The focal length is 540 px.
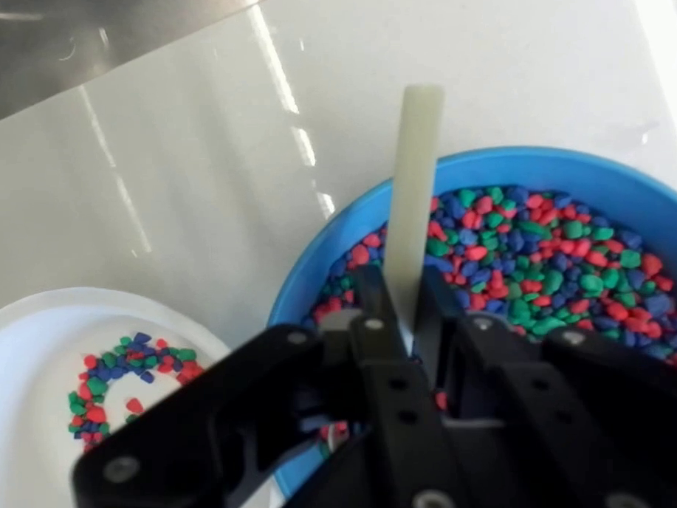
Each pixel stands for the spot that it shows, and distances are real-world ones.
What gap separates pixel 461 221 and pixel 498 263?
0.02 metres

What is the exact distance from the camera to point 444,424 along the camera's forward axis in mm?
91

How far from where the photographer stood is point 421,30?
0.785ft

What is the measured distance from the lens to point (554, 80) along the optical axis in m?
0.24

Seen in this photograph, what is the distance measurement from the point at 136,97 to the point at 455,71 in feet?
0.48

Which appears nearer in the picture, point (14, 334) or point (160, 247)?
point (14, 334)

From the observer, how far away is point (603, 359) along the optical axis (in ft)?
0.38

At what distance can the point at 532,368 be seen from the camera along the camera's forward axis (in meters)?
0.11

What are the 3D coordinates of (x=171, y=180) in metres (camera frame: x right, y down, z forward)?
(-0.080, -0.035, 0.253)

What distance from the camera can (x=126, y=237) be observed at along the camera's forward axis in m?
0.26

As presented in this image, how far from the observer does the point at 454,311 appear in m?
0.14

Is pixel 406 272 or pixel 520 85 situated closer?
pixel 406 272

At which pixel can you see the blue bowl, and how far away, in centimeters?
(530, 167), 19.2 centimeters

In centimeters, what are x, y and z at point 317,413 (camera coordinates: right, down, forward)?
(-0.5, 3.6, 12.3)

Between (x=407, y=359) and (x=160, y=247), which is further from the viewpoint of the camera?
(x=160, y=247)

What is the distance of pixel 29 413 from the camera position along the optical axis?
257 millimetres

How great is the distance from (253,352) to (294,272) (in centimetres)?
7.9

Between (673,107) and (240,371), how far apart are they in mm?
225
